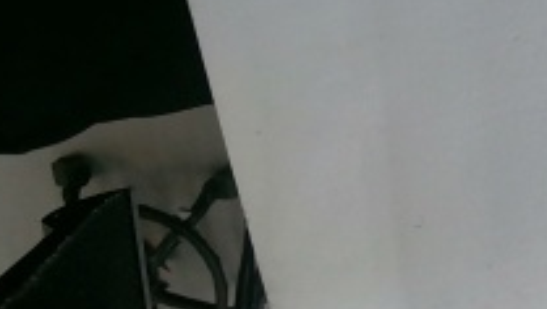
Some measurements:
what depth is the point at (x=61, y=124) at

about 0.434 metres

Of the point at (x=100, y=179) and the point at (x=540, y=64), which has the smaller depth?

the point at (x=540, y=64)

I'd like to know the distance between the point at (x=325, y=200) and the point at (x=383, y=155).

about 0.043 metres

From this vantage point, how far off is the point at (x=383, y=155)?

about 0.318 metres

